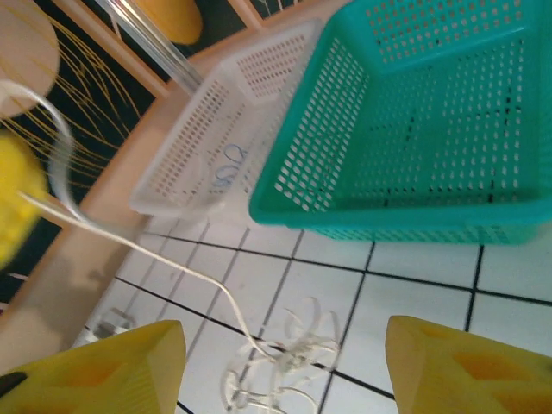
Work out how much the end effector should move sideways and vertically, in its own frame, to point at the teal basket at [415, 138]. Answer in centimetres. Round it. Shift 16 centimetres to the right and 3 centimetres down.
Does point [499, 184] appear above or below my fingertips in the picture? Point [499, 184] appears above the fingertips in the picture.
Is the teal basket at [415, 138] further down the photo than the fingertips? No.
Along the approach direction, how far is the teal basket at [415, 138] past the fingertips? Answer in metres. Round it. 0.33 metres or so.
